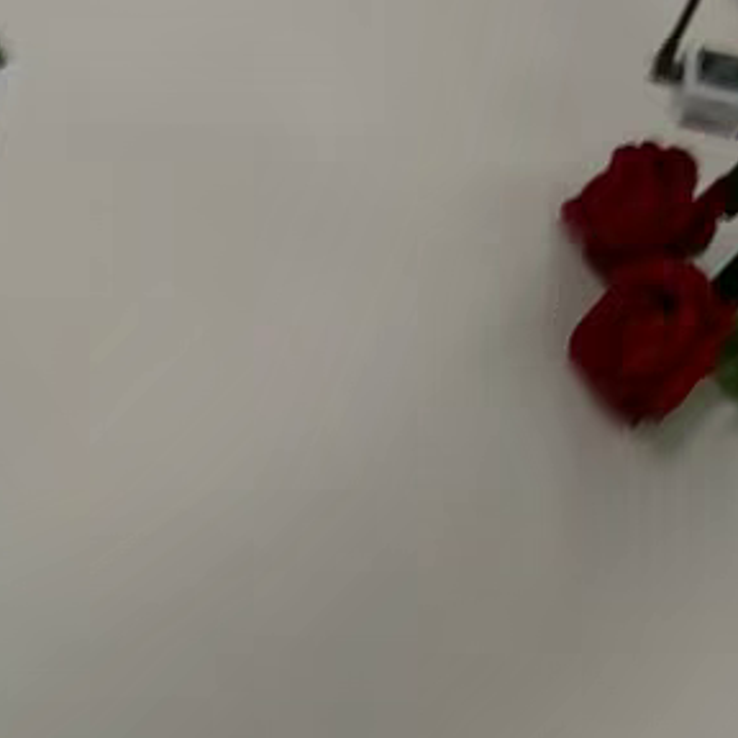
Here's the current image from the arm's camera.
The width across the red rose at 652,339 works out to 8.0 cm.
